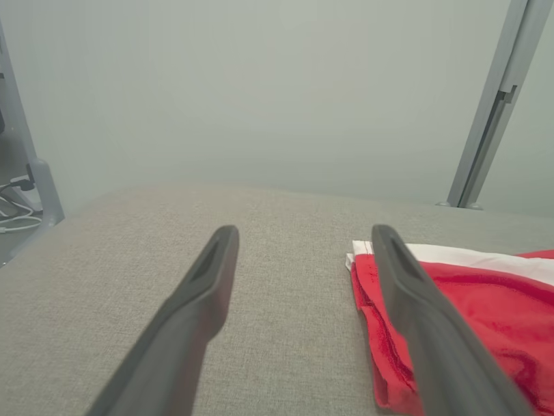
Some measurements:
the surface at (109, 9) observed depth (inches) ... 25.5
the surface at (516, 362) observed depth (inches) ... 6.9
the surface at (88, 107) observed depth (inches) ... 29.4
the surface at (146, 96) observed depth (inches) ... 28.2
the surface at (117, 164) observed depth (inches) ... 31.5
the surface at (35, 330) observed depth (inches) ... 9.9
